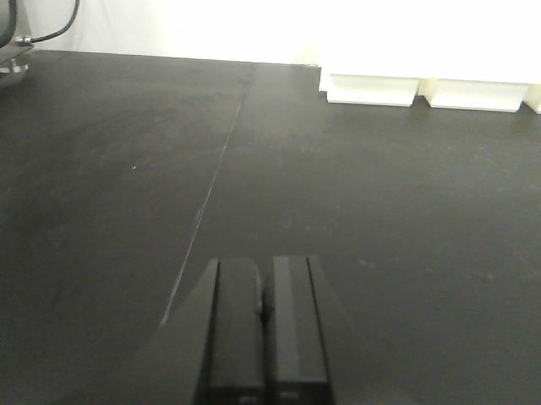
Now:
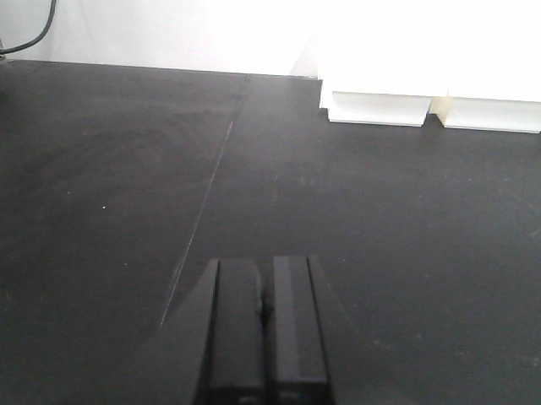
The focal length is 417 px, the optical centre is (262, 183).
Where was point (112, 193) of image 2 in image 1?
[139, 157]
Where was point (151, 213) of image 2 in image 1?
[174, 173]
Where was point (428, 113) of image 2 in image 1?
[417, 95]
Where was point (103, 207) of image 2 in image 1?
[132, 167]
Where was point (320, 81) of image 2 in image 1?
[320, 68]
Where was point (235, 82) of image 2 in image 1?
[242, 69]
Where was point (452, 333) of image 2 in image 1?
[424, 259]
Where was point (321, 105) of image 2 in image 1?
[321, 89]
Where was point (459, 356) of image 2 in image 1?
[428, 274]
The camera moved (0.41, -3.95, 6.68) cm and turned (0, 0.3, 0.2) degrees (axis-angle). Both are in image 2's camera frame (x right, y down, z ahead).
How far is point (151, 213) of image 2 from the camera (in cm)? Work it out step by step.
Same point in image 1: (174, 173)
Lens distortion: small
Without the rotation = (174, 173) rotated by (0, -0.3, -0.2) degrees = (172, 173)
Shift in y = 173 - 213 = -40 px
Pixels from centre = 173 - 183 = -10 px
Depth = (focal length · move down - pixels from centre · move ahead) / shift = (417 · (-3.95) - (-10) · 6.68) / (-40) = (-1647.15 - (-66.8)) / (-40) = -1580.35 / (-40) = 39.5 cm
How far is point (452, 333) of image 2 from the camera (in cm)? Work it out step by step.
Same point in image 1: (424, 259)
Lens distortion: small
Without the rotation = (424, 259) rotated by (0, -0.3, -0.2) degrees = (422, 258)
Shift in y = 258 - 333 = -75 px
Pixels from centre = 258 - 183 = 75 px
Depth = (focal length · move down - pixels from centre · move ahead) / shift = (417 · (-3.95) - 75 · 6.68) / (-75) = (-1647.15 - 501) / (-75) = -2148.15 / (-75) = 28.6 cm
